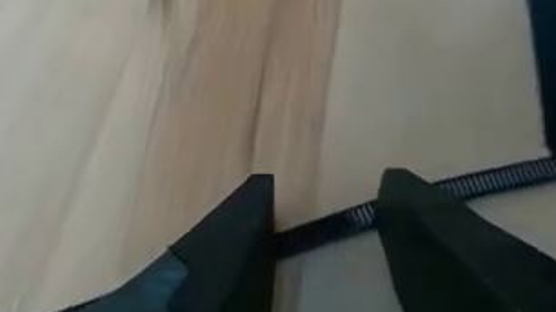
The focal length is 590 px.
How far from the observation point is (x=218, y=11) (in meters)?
0.15

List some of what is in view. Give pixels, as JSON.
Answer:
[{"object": "slim black ribbed zip tie", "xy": [493, 180]}]

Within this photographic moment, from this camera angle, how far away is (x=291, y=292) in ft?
0.39

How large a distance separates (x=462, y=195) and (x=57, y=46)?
0.11 m

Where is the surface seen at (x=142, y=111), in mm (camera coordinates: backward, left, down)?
(-143, 33, -11)

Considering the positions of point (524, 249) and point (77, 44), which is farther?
point (77, 44)

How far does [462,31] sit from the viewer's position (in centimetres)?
14.2

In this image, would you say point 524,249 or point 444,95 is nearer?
point 524,249

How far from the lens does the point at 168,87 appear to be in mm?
145

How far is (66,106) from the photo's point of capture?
0.15m

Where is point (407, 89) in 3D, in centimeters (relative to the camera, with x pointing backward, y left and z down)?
(-13.7, -3.1, -1.6)

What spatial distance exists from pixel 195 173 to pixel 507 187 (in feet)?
0.22

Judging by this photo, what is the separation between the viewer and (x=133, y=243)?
129 mm

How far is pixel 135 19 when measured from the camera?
0.15m

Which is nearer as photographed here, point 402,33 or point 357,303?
point 357,303

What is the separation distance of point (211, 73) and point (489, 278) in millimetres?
93

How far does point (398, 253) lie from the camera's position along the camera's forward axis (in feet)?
0.33

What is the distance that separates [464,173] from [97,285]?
8.1cm
